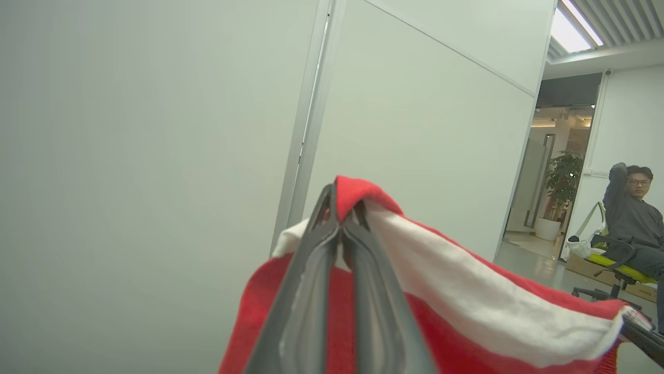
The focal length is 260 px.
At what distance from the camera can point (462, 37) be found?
92.1cm

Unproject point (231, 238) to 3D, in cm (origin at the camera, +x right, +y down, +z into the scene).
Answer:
(-25.0, 15.0, 63.5)

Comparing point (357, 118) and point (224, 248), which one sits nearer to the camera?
point (224, 248)

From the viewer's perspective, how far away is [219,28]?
0.560 m

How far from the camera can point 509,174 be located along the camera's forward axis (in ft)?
3.874

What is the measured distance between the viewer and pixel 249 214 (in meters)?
0.648

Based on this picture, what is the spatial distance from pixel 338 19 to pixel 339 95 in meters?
0.205

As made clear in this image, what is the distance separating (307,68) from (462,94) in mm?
639

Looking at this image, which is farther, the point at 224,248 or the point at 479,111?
the point at 479,111

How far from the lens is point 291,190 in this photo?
69.8cm

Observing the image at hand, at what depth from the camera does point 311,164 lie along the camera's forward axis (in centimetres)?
71.5

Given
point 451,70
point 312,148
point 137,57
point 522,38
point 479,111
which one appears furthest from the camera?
point 522,38

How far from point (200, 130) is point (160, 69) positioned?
0.143 metres

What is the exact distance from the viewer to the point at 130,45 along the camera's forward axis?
488mm

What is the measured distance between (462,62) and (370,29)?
17.08 inches

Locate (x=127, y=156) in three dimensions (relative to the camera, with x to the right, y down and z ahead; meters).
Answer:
(-0.422, -0.047, 0.512)

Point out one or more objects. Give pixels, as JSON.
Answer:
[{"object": "person", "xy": [630, 218]}, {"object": "garment", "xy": [466, 291]}, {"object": "potted plant", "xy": [563, 182]}]

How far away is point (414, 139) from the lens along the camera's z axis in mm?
879
